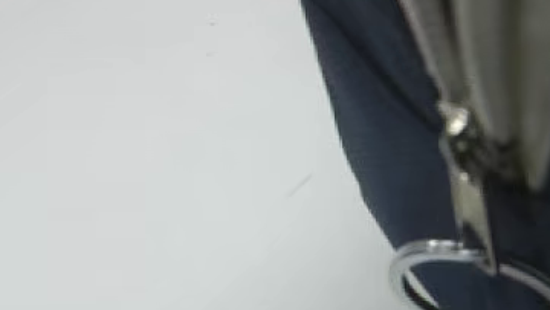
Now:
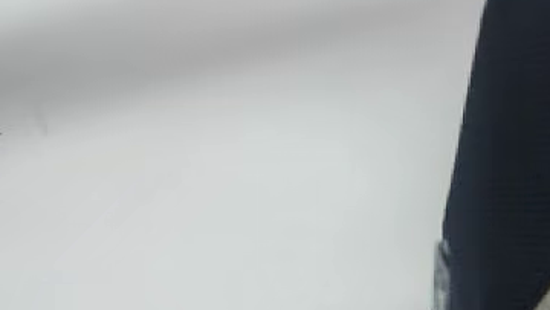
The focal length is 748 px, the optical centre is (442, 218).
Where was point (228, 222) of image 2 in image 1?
[151, 46]
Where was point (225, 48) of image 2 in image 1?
out of view
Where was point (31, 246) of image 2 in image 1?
out of view
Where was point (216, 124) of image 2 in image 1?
out of view
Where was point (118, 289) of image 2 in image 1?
[24, 149]
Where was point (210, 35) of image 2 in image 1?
out of view
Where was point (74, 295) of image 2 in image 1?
out of view
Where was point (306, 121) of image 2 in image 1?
out of view
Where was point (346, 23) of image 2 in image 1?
out of view
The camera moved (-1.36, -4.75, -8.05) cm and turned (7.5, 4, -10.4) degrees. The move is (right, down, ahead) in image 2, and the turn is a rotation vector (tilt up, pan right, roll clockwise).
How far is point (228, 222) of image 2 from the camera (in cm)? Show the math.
Match in image 1: (151, 46)
Lens distortion: small
With the camera's turn undone = (151, 46) rotated by (-7.5, -4, 10.4) degrees = (125, 89)
Shift in y = 89 - 222 = -133 px
Pixels from centre = 89 - 218 = -129 px
Depth = (focal length * move down - pixels from centre * move ahead) / shift = (748 * (-4.75) - (-129) * (-8.05)) / (-133) = (-3553 - 1038.45) / (-133) = -4591.45 / (-133) = 34.5 cm
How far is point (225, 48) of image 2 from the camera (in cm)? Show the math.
Match in image 1: out of view, so can't triangulate
Depth: about 44.0 cm
